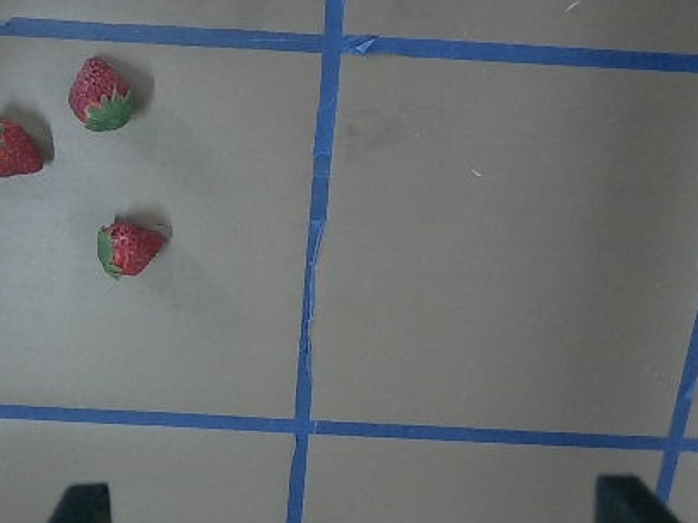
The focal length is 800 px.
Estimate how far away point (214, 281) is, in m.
0.471
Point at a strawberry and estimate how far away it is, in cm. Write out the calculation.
Position in the image: (101, 99)
Edges: (78, 74), (123, 124)
Apparent size = sqrt((123 - 78)^2 + (124 - 74)^2) = 67 px
Physical size ≈ 3.4 cm
Depth = focal length * physical size / apparent size = 800 * 3.4 / 67 = 40.6 cm
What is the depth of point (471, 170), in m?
0.450
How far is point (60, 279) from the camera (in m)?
0.470
